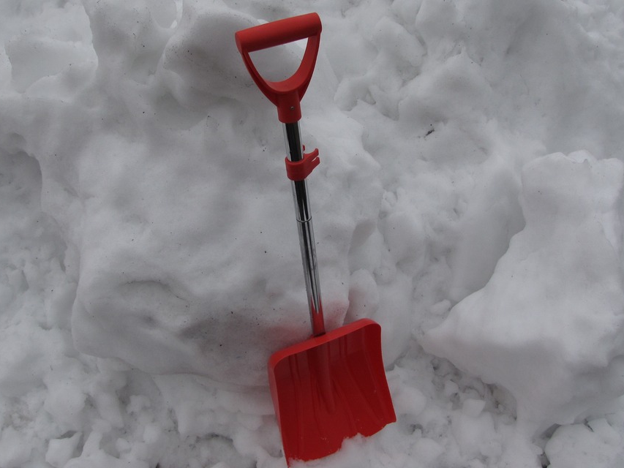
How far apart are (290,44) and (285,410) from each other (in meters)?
0.93

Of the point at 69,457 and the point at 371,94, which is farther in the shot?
the point at 371,94

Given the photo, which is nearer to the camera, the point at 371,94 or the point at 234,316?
the point at 234,316

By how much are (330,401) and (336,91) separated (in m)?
0.94

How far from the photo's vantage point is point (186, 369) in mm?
1385

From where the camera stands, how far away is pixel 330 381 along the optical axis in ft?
4.64

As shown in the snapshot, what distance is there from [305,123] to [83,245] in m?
0.64

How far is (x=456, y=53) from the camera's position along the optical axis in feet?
5.40

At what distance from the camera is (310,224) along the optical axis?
3.85ft

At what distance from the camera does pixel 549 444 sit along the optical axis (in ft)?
4.73

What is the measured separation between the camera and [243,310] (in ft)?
4.28

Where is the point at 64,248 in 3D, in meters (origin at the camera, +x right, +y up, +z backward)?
(-0.71, -0.04, -1.53)

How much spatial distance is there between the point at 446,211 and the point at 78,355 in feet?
3.65

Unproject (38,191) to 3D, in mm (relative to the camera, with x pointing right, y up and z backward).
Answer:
(-799, 125, -1551)

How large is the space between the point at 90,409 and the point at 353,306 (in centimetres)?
76

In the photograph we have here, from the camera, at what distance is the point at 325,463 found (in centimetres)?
139

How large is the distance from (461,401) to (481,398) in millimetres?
59

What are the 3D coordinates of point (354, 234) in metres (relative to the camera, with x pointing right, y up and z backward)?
(0.11, 0.00, -1.44)

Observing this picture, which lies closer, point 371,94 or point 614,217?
point 614,217

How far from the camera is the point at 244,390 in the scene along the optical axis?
1430 mm

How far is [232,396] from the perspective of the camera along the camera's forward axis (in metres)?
1.43
